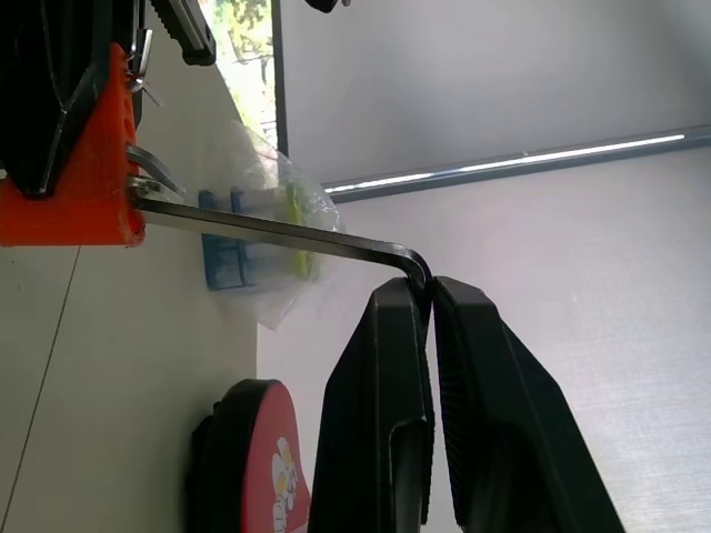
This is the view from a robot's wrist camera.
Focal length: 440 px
Operator: How much extra distance from the camera does the spot at (568, 161) have compared with the spot at (137, 20)?
A. 204 millimetres
B. 721 millimetres
C. 311 millimetres
D. 473 millimetres
Robot: B
Operator: Give the 3D distance separating the spot at (310, 248) and the spot at (331, 391).
A. 22 millimetres
B. 39 millimetres
C. 69 millimetres
Robot: B
Operator: Between the spot at (230, 217) and the spot at (267, 411), which is nearer the lens?
A. the spot at (230, 217)
B. the spot at (267, 411)
Robot: A
Operator: In this picture, how far from the camera is the spot at (119, 59)?
A. 108 millimetres
B. 226 millimetres
C. 475 millimetres
D. 51 millimetres
Robot: A
